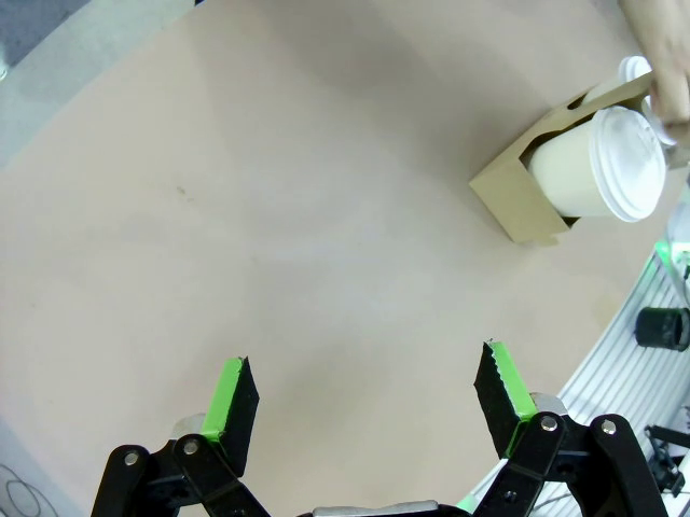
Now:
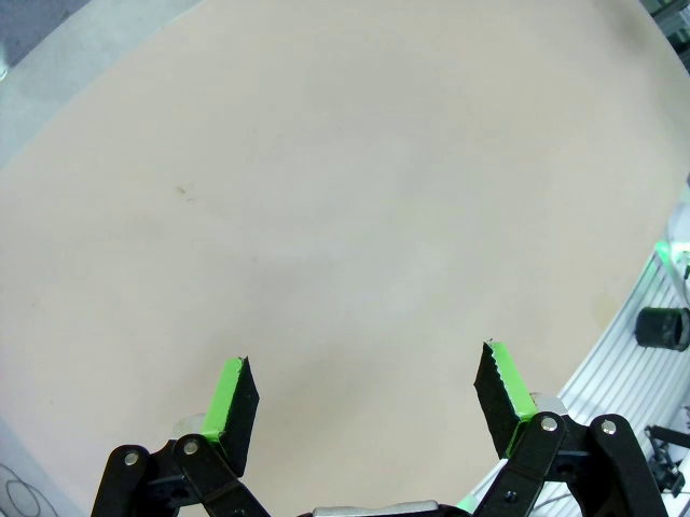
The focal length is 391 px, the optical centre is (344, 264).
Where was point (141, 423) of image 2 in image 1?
[141, 424]
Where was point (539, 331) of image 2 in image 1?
[539, 331]
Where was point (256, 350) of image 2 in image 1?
[255, 351]
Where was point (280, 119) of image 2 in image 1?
[280, 119]
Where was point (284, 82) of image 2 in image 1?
[283, 83]
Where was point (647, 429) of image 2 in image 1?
[647, 429]
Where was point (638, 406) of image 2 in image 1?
[638, 406]
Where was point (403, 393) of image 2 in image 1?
[403, 394]
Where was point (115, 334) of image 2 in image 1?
[115, 335]
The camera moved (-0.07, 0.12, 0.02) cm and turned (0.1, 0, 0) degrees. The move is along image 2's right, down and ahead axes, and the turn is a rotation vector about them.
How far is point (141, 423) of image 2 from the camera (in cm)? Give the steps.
Same point in image 1: (141, 424)
Lens distortion: too large to triangulate
Depth ≈ 31.8 cm
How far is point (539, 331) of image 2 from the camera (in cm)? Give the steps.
Same point in image 1: (539, 331)
Lens distortion: too large to triangulate
Depth ≈ 39.8 cm
